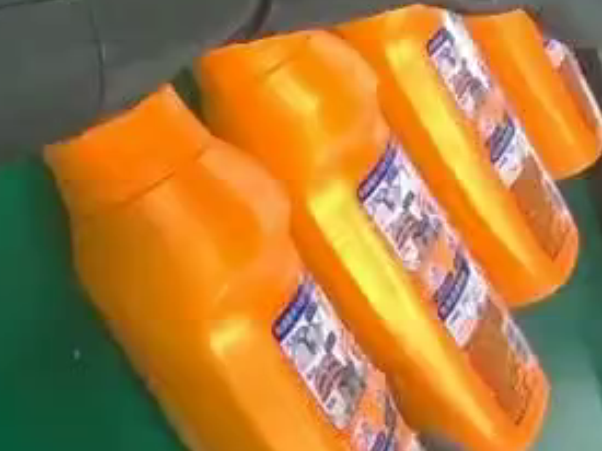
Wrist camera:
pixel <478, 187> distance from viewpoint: 51cm
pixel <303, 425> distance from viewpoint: 33cm
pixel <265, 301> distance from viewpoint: 32cm
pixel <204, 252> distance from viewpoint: 31cm
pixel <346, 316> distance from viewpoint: 41cm
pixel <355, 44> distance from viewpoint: 47cm
